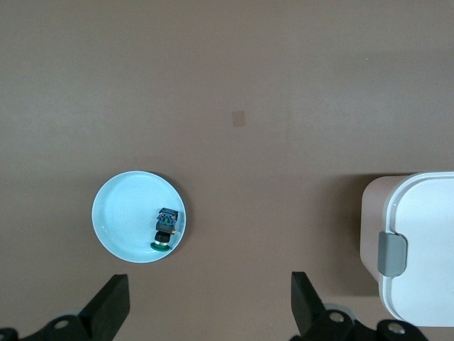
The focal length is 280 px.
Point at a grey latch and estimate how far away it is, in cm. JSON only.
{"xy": [391, 244], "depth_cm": 39.3}
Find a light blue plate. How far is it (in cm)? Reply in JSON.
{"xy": [130, 200], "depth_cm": 54.7}
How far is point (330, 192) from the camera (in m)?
0.541
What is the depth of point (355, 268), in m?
0.559
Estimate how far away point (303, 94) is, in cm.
51.9
